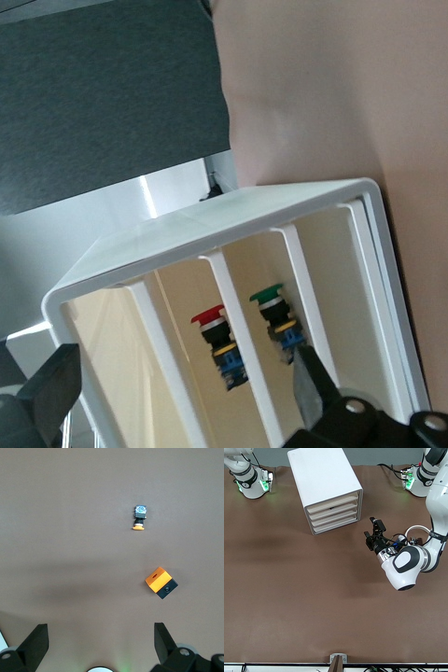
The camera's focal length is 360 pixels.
tool tip to the green-capped button at (x=274, y=308) ... 23 centimeters
fingertip-to-red-capped button at (x=216, y=329) distance ... 20 centimeters
